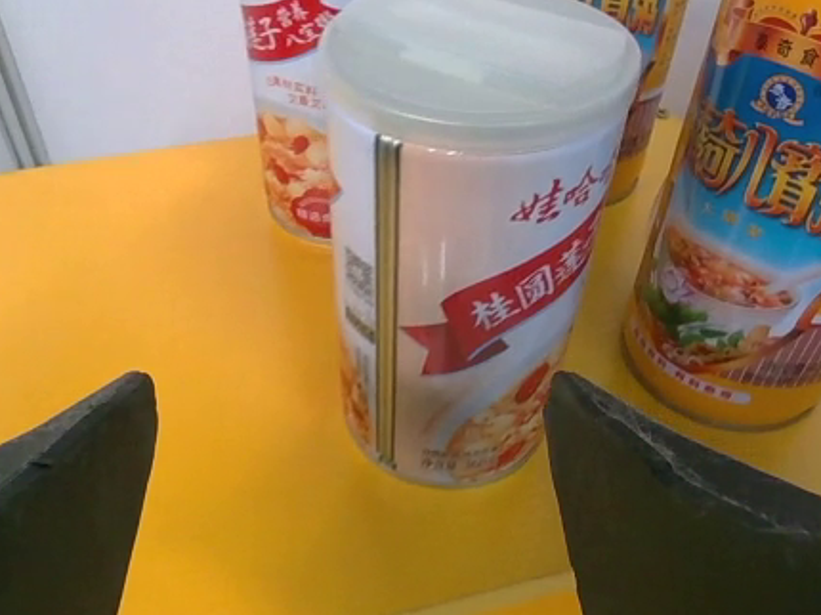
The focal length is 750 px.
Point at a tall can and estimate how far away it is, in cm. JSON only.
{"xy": [478, 109], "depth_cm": 13.7}
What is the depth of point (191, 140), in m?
0.722
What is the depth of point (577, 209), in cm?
15.4
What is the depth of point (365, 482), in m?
0.218
